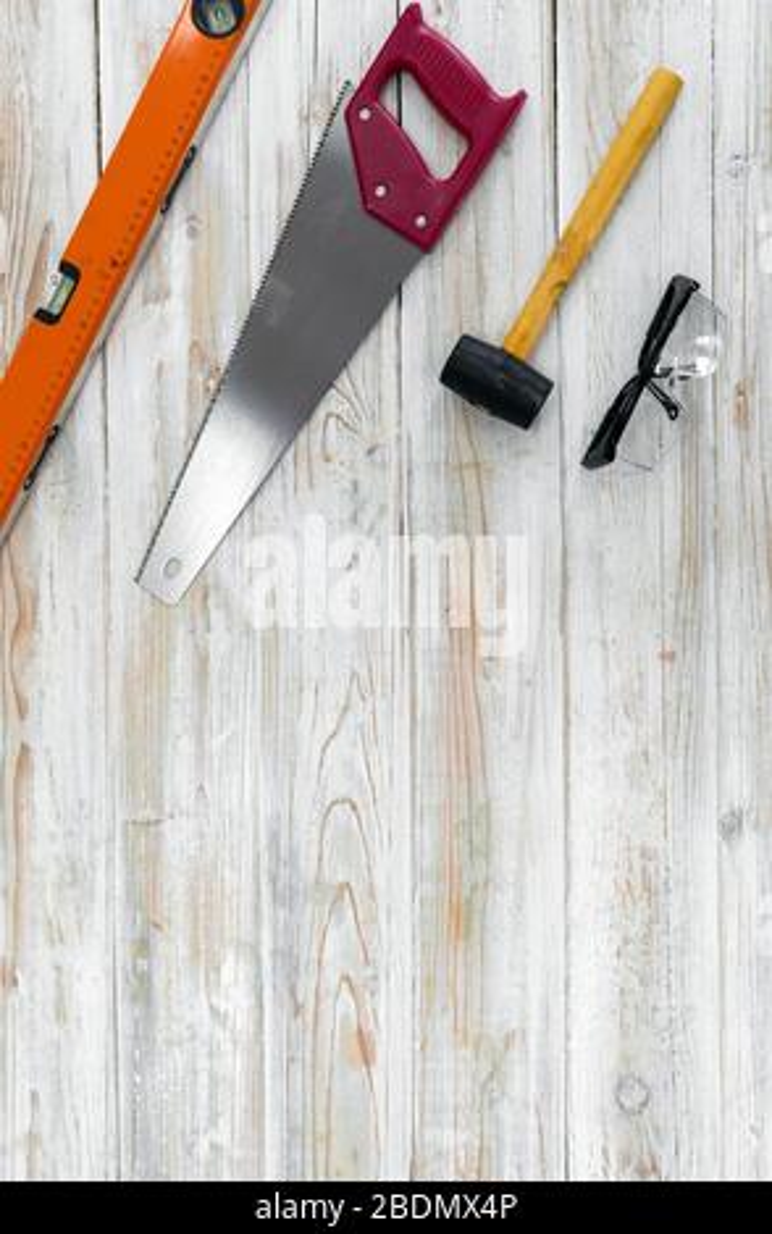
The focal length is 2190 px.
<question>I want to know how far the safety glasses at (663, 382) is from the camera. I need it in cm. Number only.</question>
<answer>176.7</answer>
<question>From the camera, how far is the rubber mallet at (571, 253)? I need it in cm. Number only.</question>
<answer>174.9</answer>
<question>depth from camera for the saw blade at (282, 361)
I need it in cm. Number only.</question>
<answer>176.9</answer>
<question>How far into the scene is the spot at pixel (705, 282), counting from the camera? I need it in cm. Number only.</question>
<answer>177.5</answer>
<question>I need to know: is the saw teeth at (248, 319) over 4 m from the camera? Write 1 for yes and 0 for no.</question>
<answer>0</answer>
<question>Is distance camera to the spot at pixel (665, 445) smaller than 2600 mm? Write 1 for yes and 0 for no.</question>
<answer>1</answer>
